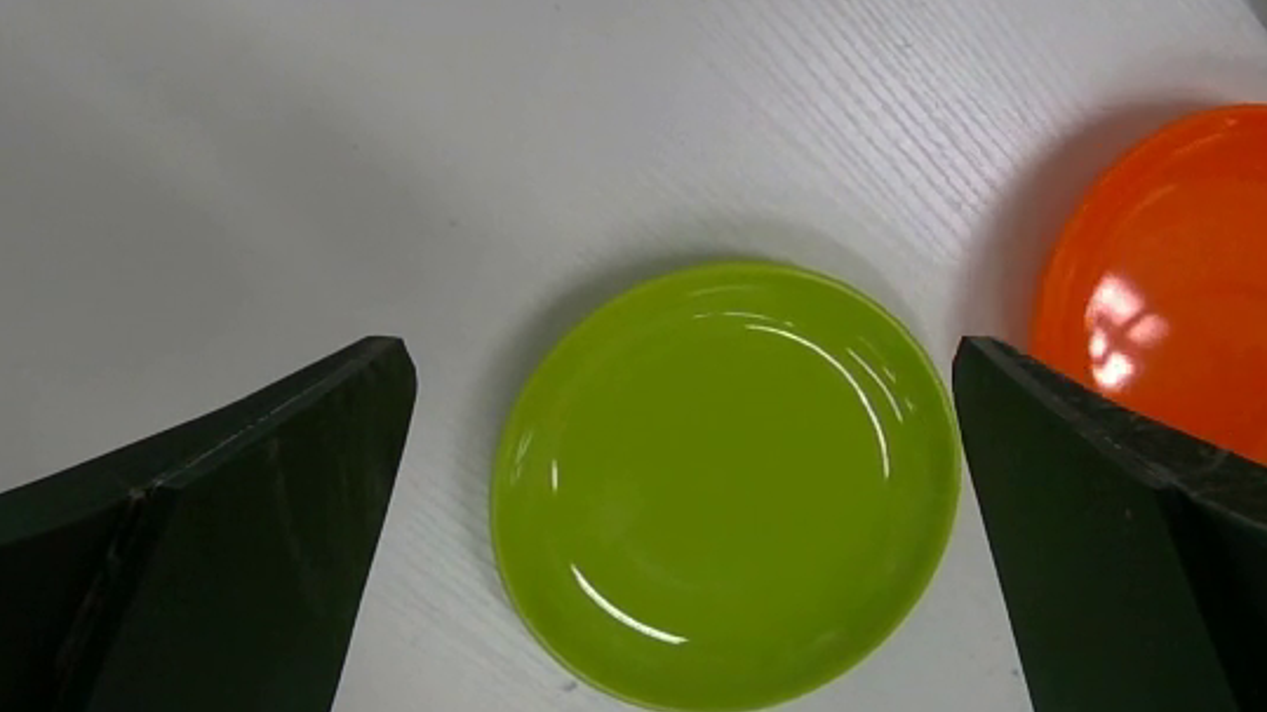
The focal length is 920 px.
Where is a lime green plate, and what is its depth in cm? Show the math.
Location: (725, 475)
Edge pixels: (557, 655), (891, 321)
Span in the image = sqrt((891 - 557)^2 + (655 - 321)^2) = 472 px
True span ≈ 14.9 cm
Depth = focal length * true span / span in the image = 920 * 14.9 / 472 = 29.0 cm
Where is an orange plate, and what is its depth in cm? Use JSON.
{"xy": [1237, 276], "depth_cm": 32.1}
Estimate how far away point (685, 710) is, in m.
0.298
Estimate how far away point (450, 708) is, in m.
0.299
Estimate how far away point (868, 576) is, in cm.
31.2
